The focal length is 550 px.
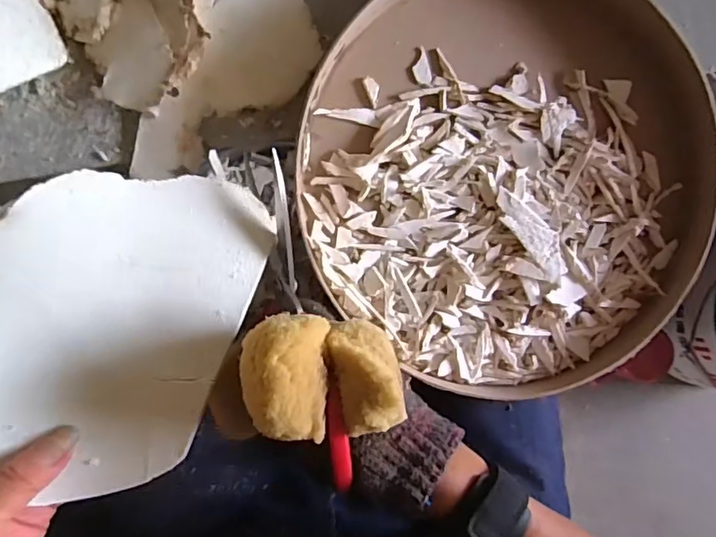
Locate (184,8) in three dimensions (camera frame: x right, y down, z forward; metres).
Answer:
(-0.112, -0.168, 0.371)

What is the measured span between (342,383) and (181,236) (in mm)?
116

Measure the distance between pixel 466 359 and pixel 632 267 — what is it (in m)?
0.150

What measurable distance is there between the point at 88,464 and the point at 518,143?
343mm

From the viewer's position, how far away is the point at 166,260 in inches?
11.66

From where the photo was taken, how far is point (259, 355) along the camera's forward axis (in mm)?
257

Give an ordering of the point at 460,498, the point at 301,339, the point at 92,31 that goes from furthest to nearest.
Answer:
1. the point at 92,31
2. the point at 460,498
3. the point at 301,339

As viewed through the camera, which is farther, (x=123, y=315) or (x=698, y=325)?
(x=698, y=325)

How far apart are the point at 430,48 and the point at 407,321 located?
19.8 cm

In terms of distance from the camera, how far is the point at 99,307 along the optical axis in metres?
0.290

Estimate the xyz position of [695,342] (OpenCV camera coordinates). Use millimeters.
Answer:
(498, 111, 788)

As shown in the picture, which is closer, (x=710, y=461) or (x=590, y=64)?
(x=590, y=64)

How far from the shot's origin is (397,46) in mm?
394

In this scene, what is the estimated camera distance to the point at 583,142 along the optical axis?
16.02 inches

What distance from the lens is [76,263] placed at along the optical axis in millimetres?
285

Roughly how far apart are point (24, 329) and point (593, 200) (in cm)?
38.3

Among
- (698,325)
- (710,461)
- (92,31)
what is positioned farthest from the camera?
(710,461)

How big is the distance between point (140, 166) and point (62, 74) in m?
0.083

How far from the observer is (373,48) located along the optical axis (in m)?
0.391

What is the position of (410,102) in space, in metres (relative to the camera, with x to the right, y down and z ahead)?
(0.038, -0.118, 0.397)

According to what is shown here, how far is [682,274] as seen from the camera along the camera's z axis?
0.413 metres

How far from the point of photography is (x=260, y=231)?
1.018 ft

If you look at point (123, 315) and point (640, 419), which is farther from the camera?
point (640, 419)
